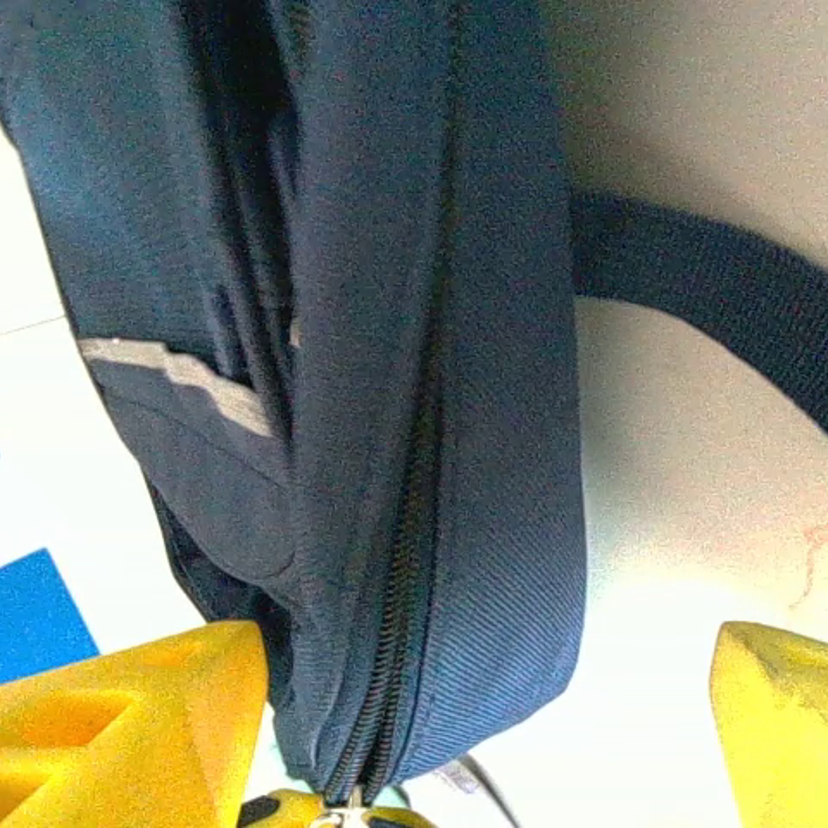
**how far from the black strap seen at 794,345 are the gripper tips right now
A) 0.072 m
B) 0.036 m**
A

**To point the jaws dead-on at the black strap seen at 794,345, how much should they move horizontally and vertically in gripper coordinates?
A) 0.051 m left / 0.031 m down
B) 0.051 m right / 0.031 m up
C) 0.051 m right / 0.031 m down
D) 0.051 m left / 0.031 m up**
B

